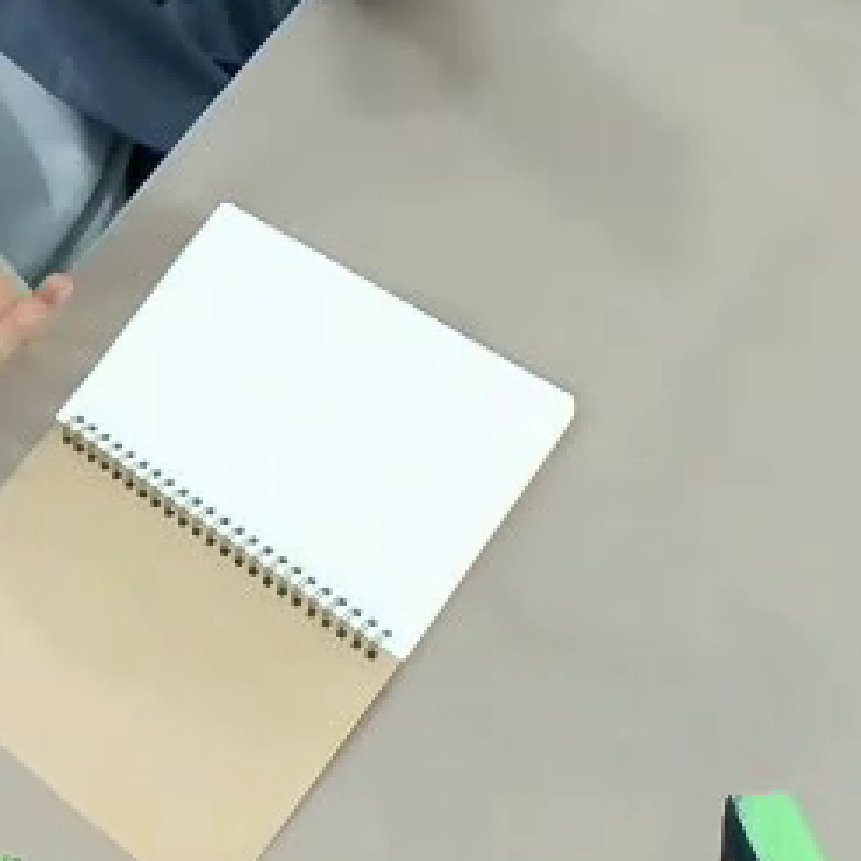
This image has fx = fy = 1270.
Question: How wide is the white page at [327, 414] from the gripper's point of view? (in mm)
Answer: 130 mm.

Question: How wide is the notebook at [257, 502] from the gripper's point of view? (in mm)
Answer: 280 mm.

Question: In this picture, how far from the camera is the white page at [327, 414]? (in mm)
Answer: 590 mm.

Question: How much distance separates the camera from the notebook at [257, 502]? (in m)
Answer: 0.584 m.

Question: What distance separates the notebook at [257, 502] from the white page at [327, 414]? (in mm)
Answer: 52 mm.

